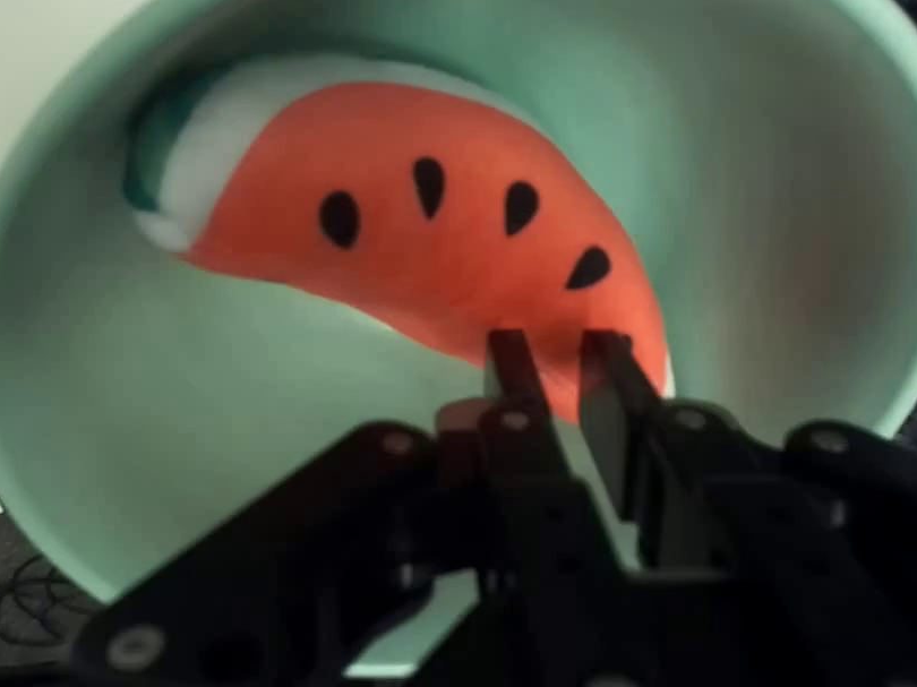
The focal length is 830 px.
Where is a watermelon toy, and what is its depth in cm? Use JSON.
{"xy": [342, 175], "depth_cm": 13.8}
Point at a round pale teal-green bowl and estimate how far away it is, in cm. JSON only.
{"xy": [725, 74], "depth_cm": 15.4}
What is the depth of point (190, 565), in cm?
9.6
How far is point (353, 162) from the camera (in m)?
0.14
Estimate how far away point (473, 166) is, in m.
0.15
